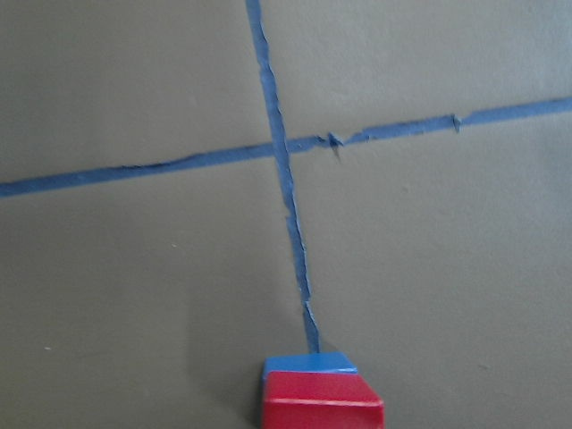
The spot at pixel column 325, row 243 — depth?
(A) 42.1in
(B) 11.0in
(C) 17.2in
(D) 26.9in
(B) 11.0in
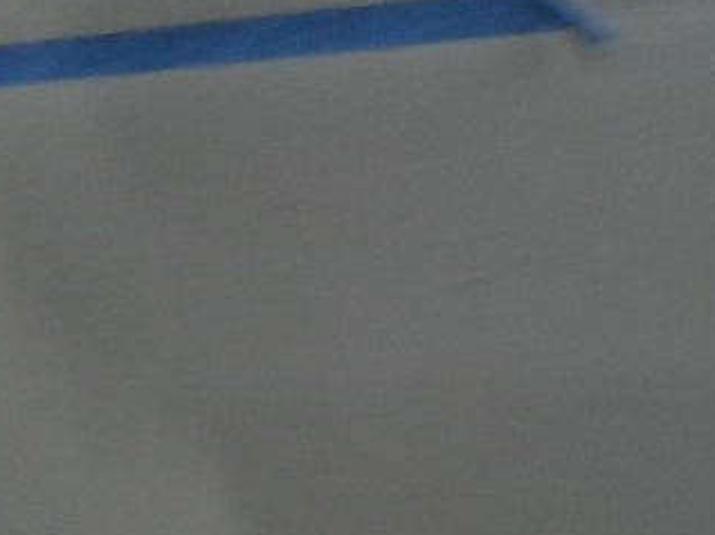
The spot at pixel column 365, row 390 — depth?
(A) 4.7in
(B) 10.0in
(B) 10.0in
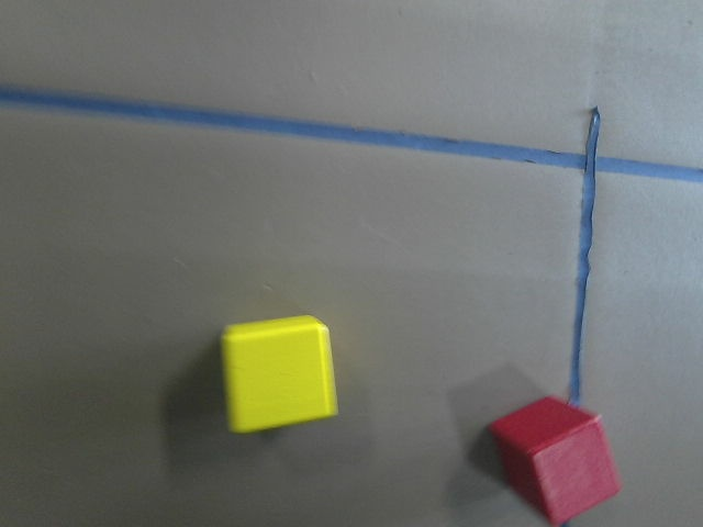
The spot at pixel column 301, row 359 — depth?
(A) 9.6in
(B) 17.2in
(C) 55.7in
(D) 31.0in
(A) 9.6in
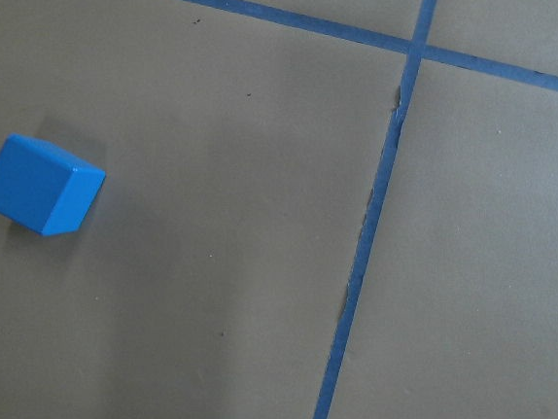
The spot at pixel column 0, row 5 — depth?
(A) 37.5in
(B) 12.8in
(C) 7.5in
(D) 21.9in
(B) 12.8in
